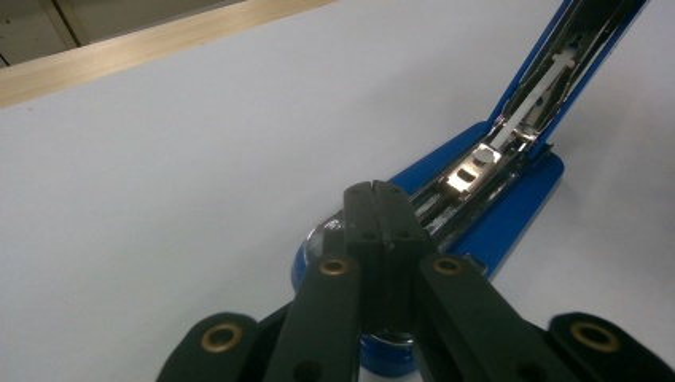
Guess how far the stapler seen at (x=508, y=171) is from the lens. Give it in mm. Return JSON.
Answer:
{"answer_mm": 138}
Could you estimate how far pixel (x=190, y=131) is from the camera, in mm? Return JSON.
Answer:
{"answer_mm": 185}
Does the camera see pixel (x=201, y=309) from a shorter distance than pixel (x=182, y=15)? Return JSON.
Answer:
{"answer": true}
